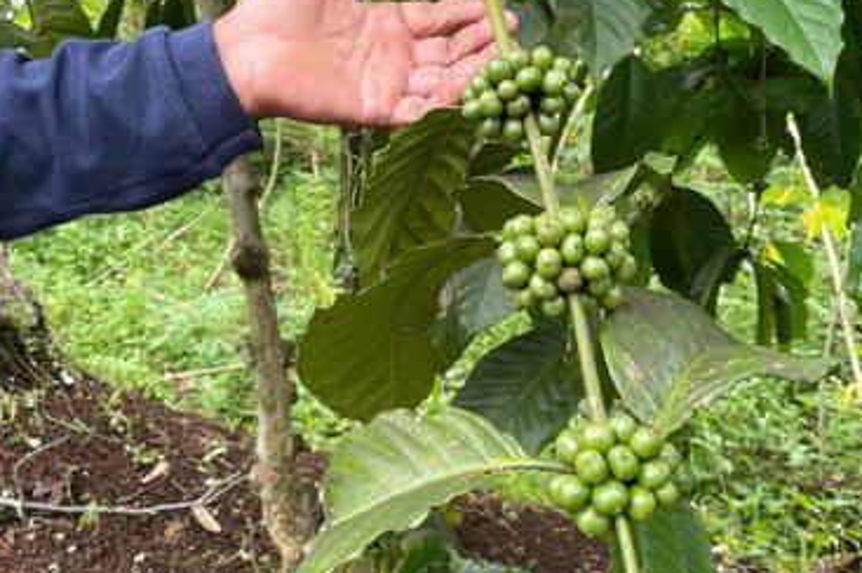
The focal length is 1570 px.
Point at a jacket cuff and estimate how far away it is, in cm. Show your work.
Position in the image: (210, 95)
Edge pixels: (182, 29), (238, 156)
Size in pixels = √((238 − 182)² + (156 − 29)²) = 139 px
Real size ≈ 9.4 cm
Distance from the camera = focal length × real size / size in pixels = 1570 × 9.4 / 139 = 106.2 cm
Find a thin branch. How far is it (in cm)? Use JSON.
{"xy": [839, 294], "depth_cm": 211.2}
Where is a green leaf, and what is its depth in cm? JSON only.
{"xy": [395, 487], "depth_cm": 81.9}
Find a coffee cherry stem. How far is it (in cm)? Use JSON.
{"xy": [574, 297], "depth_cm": 89.3}
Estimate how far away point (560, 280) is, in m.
0.884
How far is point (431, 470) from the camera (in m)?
0.824
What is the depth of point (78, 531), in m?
1.591
